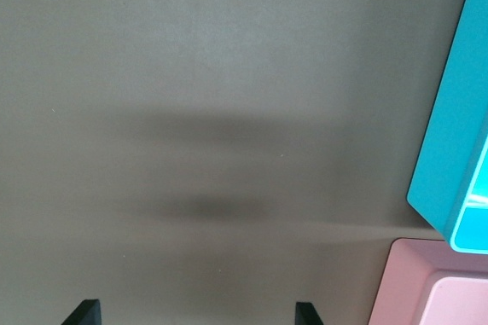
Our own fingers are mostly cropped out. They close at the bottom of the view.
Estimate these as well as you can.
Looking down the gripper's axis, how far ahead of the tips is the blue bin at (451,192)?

About 16.4 cm, forward only.

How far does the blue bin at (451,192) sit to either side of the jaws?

Probably 23.9 cm to the right.

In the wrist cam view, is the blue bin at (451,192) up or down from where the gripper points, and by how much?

Nudge it 3.8 cm up.

